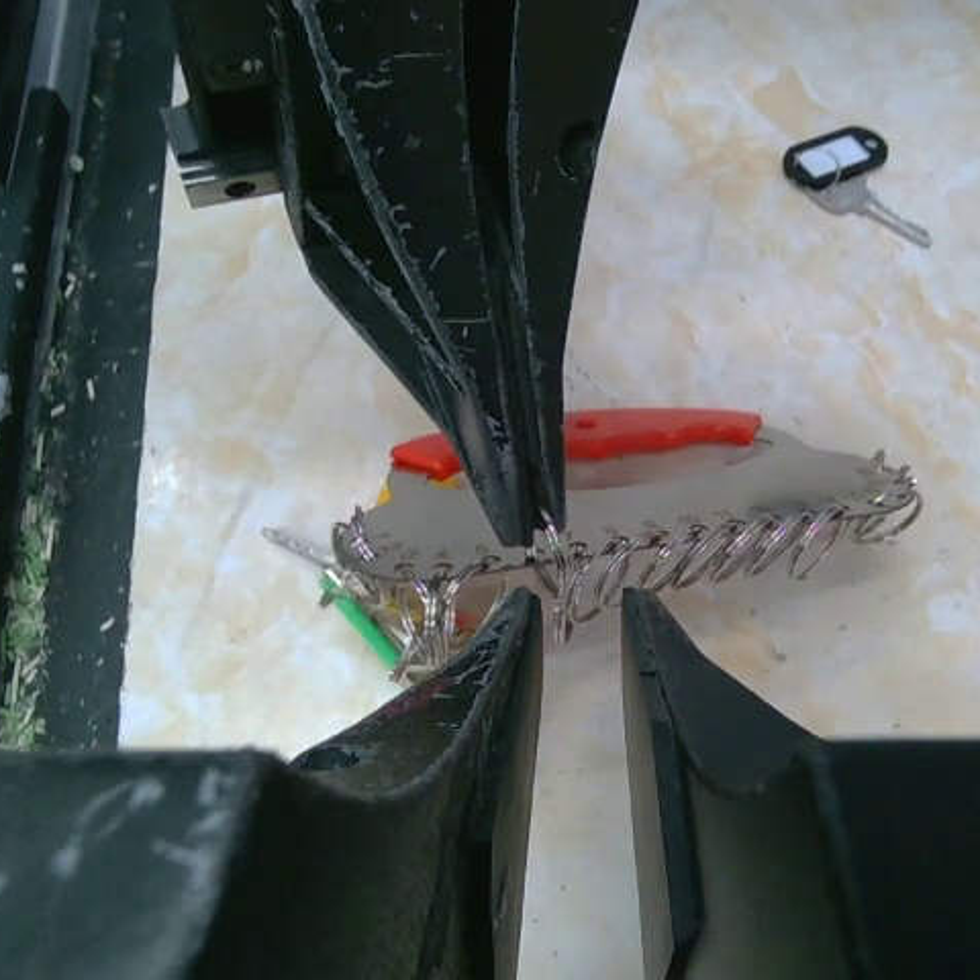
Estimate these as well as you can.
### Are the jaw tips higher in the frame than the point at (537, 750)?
Yes.

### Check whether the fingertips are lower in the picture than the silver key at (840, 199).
Yes.

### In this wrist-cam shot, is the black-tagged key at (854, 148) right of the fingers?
Yes.

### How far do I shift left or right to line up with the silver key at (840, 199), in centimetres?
9.6 centimetres right.

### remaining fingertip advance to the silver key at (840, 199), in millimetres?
208 millimetres.

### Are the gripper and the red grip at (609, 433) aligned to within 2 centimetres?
No.

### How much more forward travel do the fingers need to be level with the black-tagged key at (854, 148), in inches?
9.0 inches.

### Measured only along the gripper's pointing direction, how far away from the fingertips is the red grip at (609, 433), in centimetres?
9.2 centimetres.

